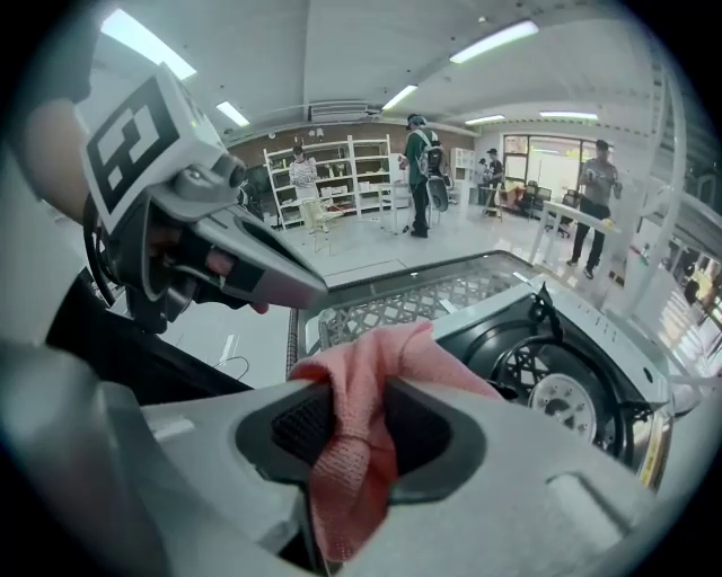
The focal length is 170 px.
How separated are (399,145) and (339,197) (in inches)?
82.12

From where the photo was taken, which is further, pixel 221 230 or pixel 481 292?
pixel 481 292

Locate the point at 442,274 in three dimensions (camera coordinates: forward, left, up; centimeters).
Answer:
(38.3, -18.9, 3.8)

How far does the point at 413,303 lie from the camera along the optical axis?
0.32 m

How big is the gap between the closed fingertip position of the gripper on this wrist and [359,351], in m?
0.01

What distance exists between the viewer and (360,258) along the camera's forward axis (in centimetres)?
202.8

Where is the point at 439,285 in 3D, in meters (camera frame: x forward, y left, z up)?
(0.352, -0.166, 0.010)

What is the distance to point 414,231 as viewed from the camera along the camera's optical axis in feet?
7.98

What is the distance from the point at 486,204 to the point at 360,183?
2.98 metres

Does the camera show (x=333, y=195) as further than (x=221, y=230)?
Yes

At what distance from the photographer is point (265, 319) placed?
4.332 ft

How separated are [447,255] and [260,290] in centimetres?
213.2

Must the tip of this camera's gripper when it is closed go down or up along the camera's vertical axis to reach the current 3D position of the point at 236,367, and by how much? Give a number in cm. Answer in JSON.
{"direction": "down", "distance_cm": 47.6}

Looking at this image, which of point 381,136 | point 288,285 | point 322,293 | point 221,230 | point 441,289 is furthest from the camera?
point 381,136

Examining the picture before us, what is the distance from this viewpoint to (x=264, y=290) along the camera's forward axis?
3.77 inches

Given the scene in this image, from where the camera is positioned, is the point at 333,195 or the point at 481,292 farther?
the point at 333,195

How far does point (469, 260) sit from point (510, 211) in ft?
16.91

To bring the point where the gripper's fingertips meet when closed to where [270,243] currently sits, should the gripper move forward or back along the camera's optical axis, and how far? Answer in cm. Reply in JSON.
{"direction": "forward", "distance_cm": 2.0}

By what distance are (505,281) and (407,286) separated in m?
0.25

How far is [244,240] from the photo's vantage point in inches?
3.27

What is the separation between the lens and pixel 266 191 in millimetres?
3380

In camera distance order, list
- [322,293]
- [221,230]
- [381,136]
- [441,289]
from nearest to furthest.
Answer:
[221,230] → [322,293] → [441,289] → [381,136]

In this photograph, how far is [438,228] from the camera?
269.0cm

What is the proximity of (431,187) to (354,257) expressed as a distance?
134.5 centimetres

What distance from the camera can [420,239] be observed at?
2335 mm

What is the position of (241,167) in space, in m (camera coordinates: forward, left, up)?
(0.088, 0.085, 0.086)

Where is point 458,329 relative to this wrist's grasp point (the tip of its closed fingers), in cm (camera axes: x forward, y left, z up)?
(3.4, -9.3, 1.7)
